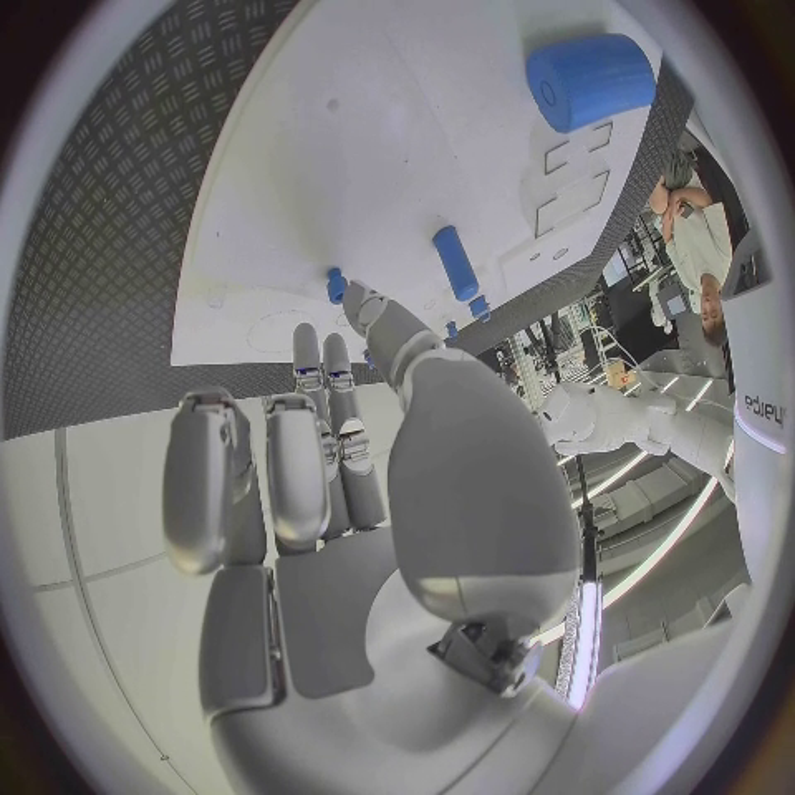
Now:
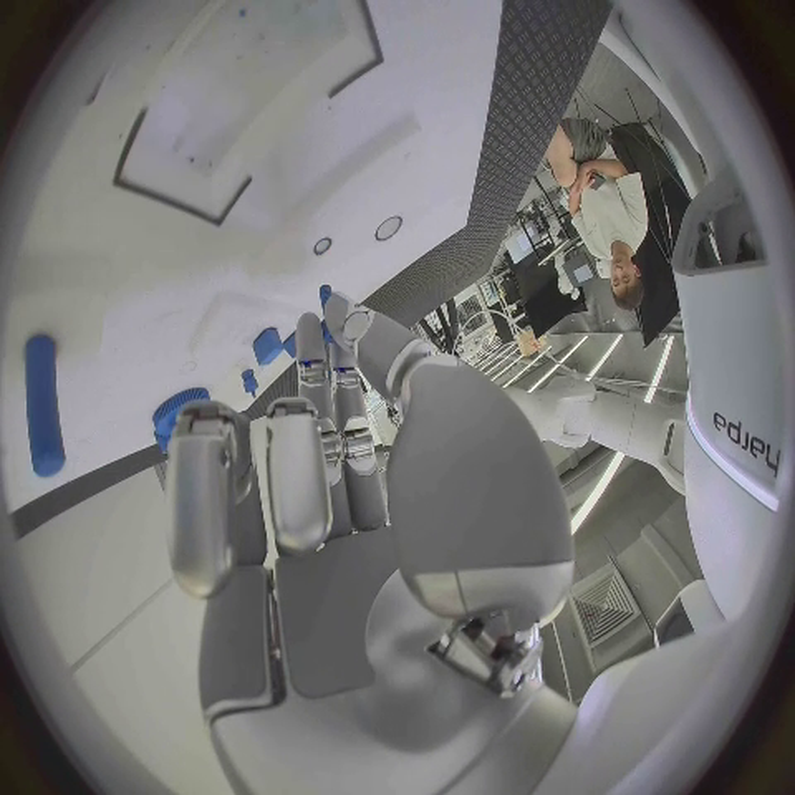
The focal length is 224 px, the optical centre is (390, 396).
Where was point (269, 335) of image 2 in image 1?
[482, 299]
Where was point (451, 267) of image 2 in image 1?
[571, 283]
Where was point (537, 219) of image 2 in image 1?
[631, 241]
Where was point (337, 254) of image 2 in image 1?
[534, 261]
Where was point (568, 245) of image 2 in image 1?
[663, 273]
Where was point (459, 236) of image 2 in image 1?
[584, 261]
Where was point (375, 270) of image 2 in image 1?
[539, 276]
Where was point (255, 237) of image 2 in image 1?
[518, 242]
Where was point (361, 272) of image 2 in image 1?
[534, 275]
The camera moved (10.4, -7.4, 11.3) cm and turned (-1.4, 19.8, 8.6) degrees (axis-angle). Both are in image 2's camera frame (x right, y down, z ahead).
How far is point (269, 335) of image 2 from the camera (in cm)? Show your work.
Same point in image 1: (482, 299)
Lens distortion: too large to triangulate
Depth by eye ≈ 16.1 cm
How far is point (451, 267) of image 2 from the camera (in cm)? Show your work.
Same point in image 1: (571, 283)
Lens distortion: too large to triangulate
Depth by eye ≈ 33.2 cm
